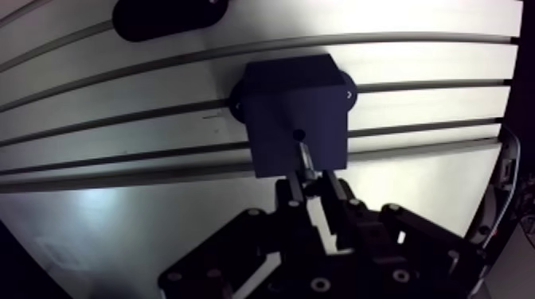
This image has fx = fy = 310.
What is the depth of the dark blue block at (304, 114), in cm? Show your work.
Real size: about 7.8 cm
Opposite edges: (241, 122), (349, 109)
Size in the image = sqrt((349 - 241)^2 + (122 - 109)^2) = 109 px
Depth = focal length * real size / size in the image = 310 * 7.8 / 109 = 22.2 cm
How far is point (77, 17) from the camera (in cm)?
23.5
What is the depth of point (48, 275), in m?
0.524
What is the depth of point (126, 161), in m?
0.336
